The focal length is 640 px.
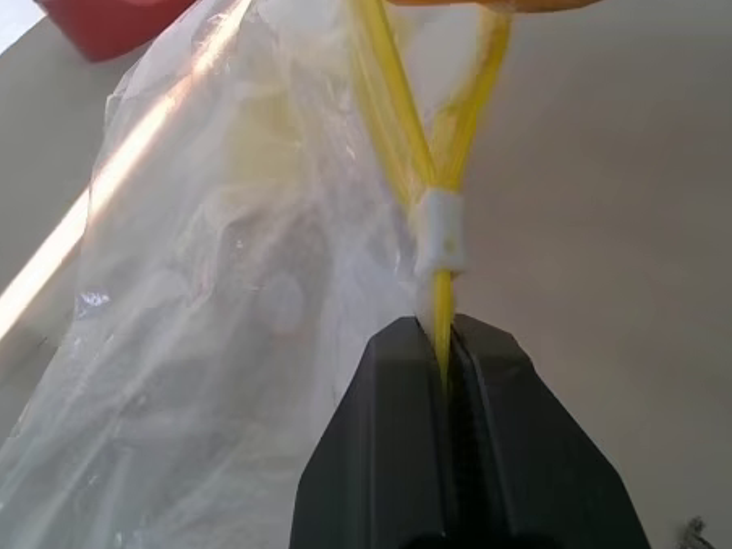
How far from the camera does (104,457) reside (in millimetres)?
176

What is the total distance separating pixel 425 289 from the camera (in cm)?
8.9

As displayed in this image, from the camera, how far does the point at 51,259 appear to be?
0.914ft

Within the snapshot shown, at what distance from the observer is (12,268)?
0.293 meters

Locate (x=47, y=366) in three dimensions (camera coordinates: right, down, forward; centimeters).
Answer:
(-11.2, 3.3, 22.4)

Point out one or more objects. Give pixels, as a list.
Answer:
- clear plastic bag [227,314]

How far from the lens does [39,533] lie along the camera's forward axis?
0.558 feet

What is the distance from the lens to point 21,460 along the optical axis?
195 millimetres

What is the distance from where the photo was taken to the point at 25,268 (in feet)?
0.940

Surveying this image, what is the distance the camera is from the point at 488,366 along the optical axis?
2.97 inches

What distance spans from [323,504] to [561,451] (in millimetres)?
25

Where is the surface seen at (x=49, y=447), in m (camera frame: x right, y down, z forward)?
(-0.095, 0.052, 0.191)

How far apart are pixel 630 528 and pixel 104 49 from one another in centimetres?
43.6
